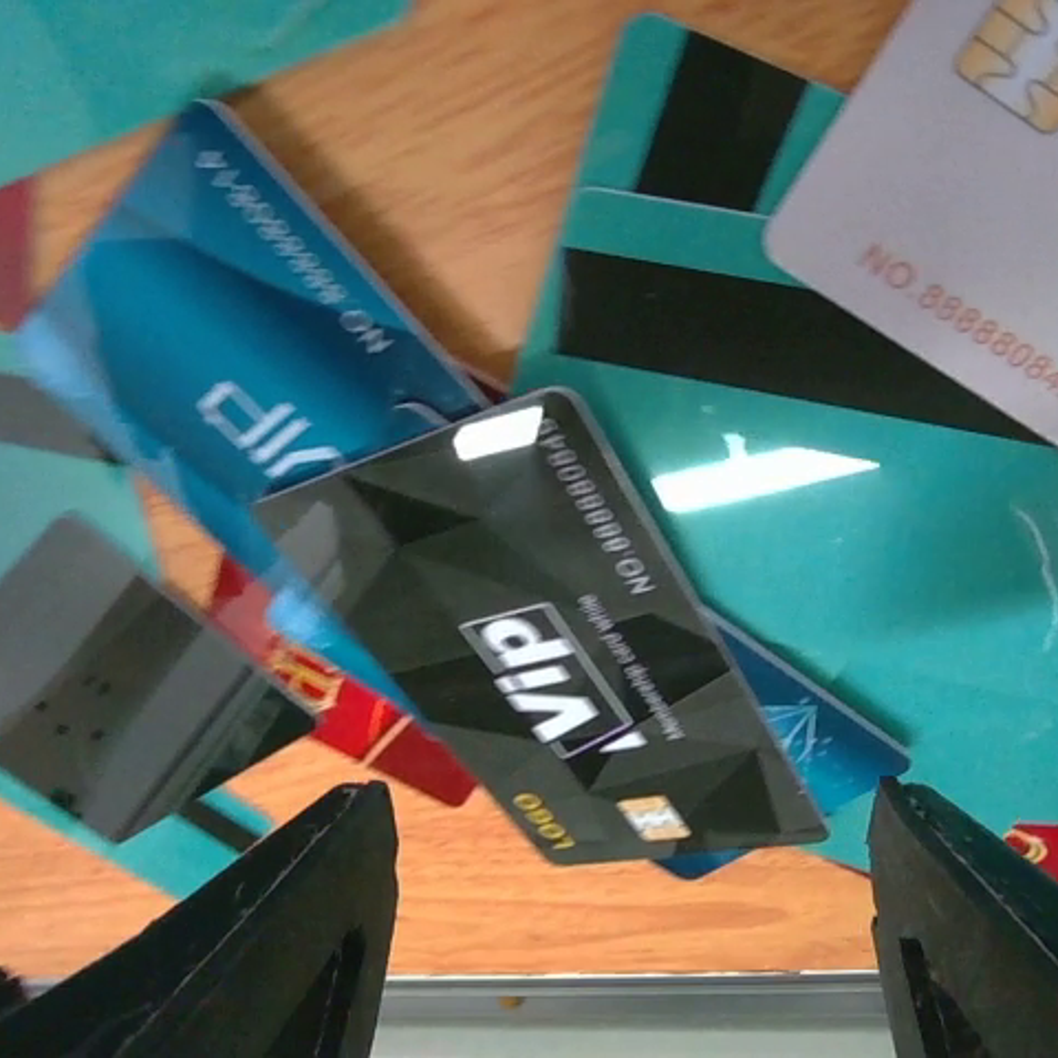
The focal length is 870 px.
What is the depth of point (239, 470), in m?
0.118
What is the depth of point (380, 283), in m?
0.098
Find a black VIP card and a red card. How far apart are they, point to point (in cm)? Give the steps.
Black VIP card: at (492, 560), depth ≈ 11.5 cm
Red card: at (360, 721), depth ≈ 14.9 cm
Offset across the image ≈ 4.1 cm
Depth offset = 14.9 − 11.5 = 3.4 cm
Straight-line distance = √(offset across the image² + depth offset²) = √(4.1² + 3.4²) = 5.3 cm
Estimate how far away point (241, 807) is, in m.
0.174
